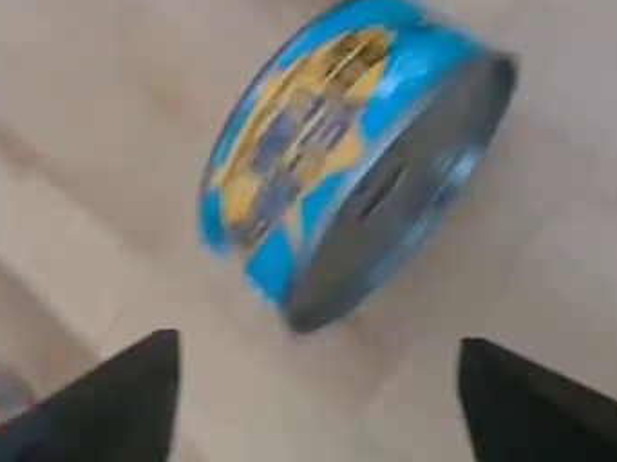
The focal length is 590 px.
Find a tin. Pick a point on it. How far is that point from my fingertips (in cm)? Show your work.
Where the fingertips would meet: pixel (328, 356), depth ≈ 10.9 cm
Tin: pixel (359, 154), depth ≈ 11.2 cm
Forward = object depth − fingertip depth = 11.2 − 10.9 = 0.3 cm
Right of the fingertips ≈ 0.6 cm
Down from the fingertips ≈ -3.8 cm
Distance = √(forward² + right² + down²) = √(0.3² + 0.6² + (-3.8)²) = 3.9 cm
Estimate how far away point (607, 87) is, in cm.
17.1
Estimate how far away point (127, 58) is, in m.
0.237
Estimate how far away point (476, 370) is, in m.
0.099
